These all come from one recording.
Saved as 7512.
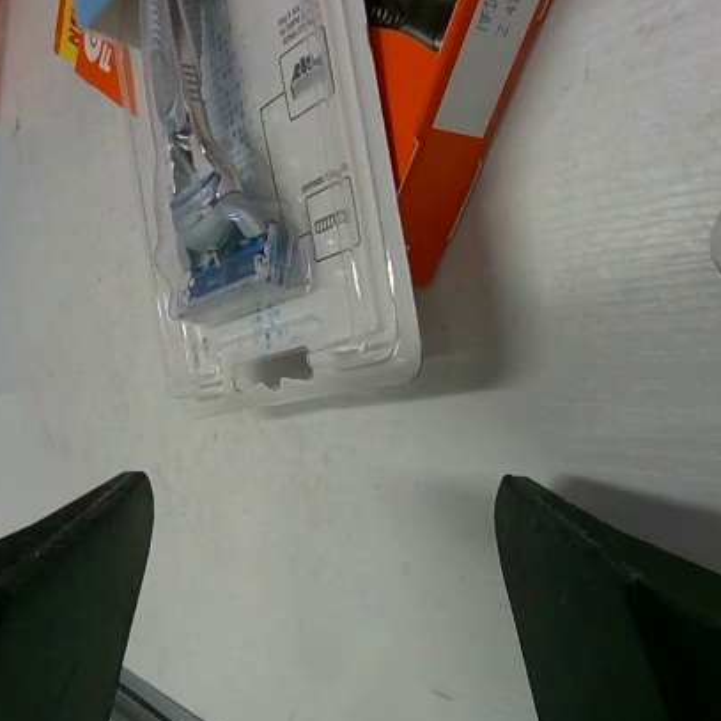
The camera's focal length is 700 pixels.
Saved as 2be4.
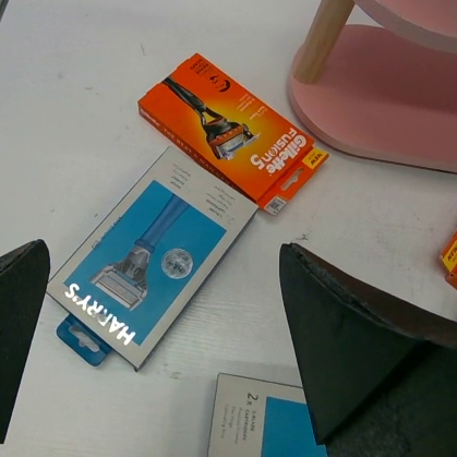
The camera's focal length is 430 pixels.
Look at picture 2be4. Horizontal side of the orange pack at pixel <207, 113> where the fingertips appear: left
